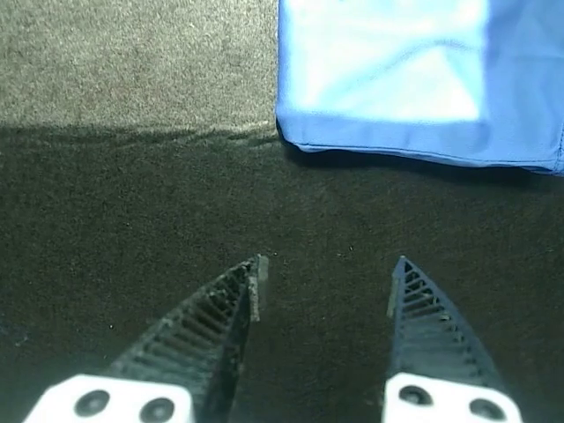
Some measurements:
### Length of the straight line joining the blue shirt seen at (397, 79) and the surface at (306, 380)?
206 millimeters.

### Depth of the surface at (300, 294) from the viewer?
271 millimeters.

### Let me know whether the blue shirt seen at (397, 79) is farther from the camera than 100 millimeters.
Yes.

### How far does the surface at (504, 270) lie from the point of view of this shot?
271 millimeters.

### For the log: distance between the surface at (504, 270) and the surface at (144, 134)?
253 millimeters.

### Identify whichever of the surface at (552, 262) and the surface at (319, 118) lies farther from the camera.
The surface at (552, 262).

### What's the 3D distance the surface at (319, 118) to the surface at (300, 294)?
120 millimeters.

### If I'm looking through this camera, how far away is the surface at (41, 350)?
276 millimeters.

